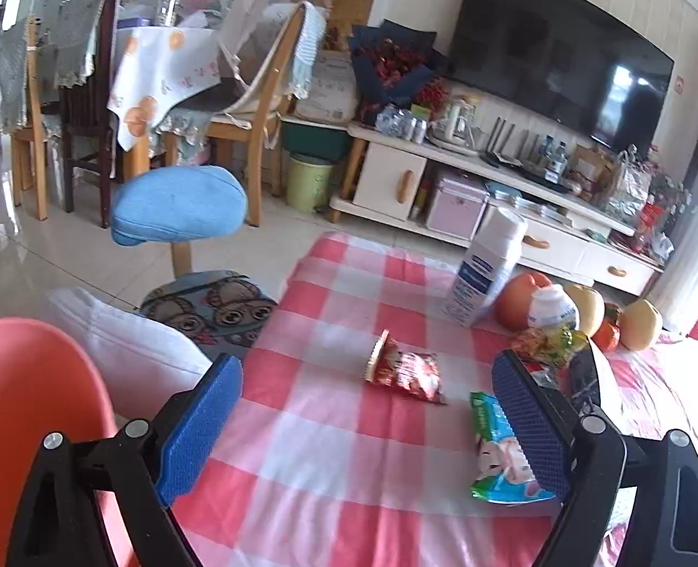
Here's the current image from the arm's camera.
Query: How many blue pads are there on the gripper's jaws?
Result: There are two blue pads, one on each jaw.
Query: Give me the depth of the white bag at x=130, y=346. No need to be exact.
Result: I'd estimate 244 mm.
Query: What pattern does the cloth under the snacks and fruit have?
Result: It has a red, pink and white checked pattern.
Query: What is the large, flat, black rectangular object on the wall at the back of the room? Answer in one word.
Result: Television
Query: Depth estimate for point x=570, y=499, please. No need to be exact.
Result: The depth is 46 mm.
